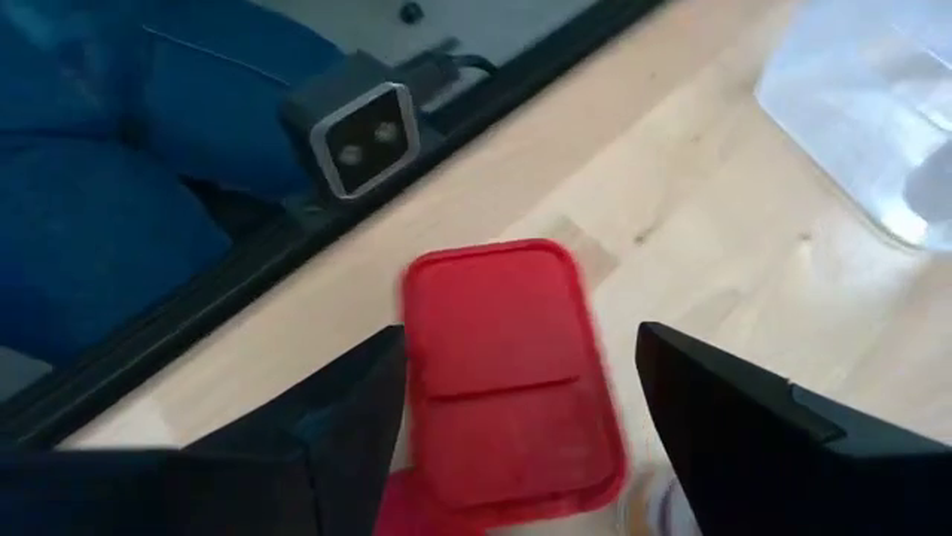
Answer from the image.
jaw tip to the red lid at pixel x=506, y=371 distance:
0.2 in
